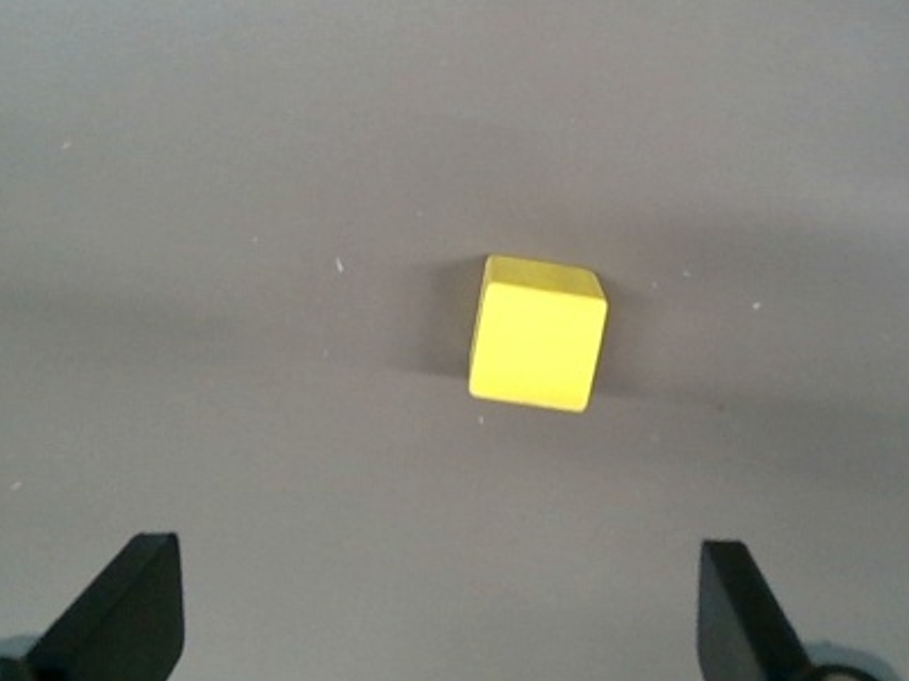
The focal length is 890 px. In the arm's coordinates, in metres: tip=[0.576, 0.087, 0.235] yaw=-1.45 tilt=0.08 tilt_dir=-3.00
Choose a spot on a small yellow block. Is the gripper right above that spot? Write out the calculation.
Small yellow block: at (543, 310)
Going straight down, the gripper lands at: (476, 269)
Offset right in the image: about 0.028 m
Offset up in the image: about -0.005 m
Image right, in the arm's axes = (cos(yaw), sin(yaw)) = (cos(-1.45), sin(-1.45)) = (0.121, -0.993)
Image up, in the arm's axes = (-sin(yaw), cos(yaw)) = (0.993, 0.121)
Move = offset right * image right + offset up * image up = 0.028 * (0.121, -0.993) + (-0.005) * (0.993, 0.121) = (-0.002, -0.028) m
New position = tip + move = (0.576, 0.087) + (-0.002, -0.028) = (0.574, 0.059) m
Length of the move = sqrt((-0.002)^2 + (-0.028)^2) = 0.028 m
Lined up (within 0.02 m)? 0.028 >= 0.02, so no
